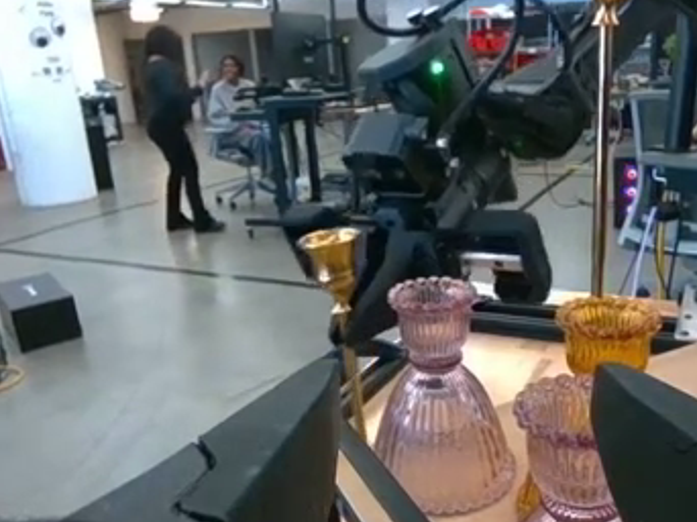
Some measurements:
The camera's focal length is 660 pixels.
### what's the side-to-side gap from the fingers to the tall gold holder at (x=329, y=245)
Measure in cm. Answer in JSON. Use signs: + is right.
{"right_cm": -6}

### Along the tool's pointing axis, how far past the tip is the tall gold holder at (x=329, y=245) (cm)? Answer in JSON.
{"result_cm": 25}

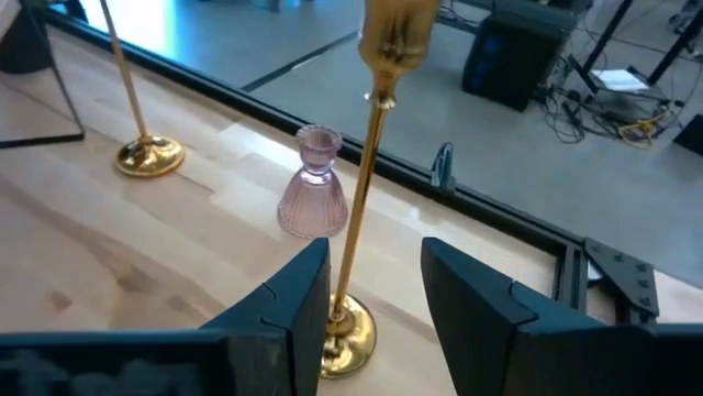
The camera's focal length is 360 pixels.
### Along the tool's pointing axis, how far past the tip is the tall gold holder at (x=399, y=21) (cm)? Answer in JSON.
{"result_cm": 2}

